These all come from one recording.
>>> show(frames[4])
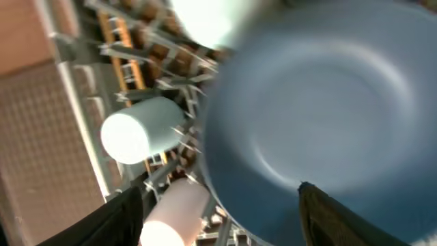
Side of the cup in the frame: left.
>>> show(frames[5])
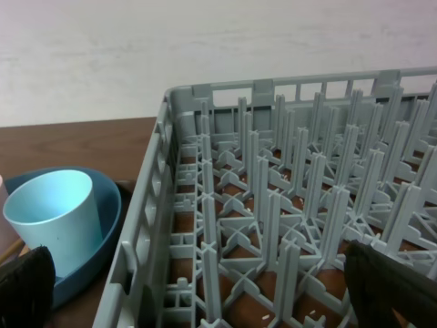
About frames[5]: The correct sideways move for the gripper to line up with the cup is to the left.
